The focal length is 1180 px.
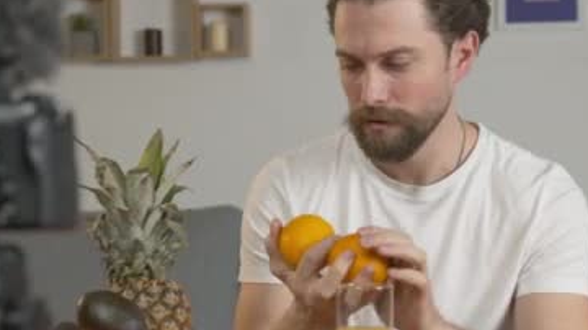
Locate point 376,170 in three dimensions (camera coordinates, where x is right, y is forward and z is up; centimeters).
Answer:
(15, 210, -1)

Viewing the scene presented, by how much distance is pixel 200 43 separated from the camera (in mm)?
4284

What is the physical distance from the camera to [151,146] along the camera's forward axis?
5.28 feet

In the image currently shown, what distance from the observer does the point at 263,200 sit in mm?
2136

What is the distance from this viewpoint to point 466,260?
6.65ft

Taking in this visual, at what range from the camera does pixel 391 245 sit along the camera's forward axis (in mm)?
1519

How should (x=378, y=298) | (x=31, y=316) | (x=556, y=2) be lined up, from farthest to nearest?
(x=556, y=2)
(x=378, y=298)
(x=31, y=316)

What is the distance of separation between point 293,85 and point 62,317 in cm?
146

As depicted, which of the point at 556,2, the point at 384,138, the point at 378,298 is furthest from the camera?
the point at 556,2

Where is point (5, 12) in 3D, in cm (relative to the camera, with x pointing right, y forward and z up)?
(-11, 44, 6)

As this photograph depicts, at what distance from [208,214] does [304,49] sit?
1.02 m

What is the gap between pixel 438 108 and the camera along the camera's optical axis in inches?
80.9

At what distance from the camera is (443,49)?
207cm

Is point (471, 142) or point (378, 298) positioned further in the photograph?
point (471, 142)

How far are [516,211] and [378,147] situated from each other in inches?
10.3

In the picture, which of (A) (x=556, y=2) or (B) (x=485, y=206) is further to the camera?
(A) (x=556, y=2)

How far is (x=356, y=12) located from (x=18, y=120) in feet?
5.10

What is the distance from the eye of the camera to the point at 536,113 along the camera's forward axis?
14.0ft

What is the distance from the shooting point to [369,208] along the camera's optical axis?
2.08 m

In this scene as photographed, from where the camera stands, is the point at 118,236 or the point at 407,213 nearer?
the point at 118,236

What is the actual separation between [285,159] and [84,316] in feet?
2.60

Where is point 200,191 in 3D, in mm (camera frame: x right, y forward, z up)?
(-346, 4330, -99)

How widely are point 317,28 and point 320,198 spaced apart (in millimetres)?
2269
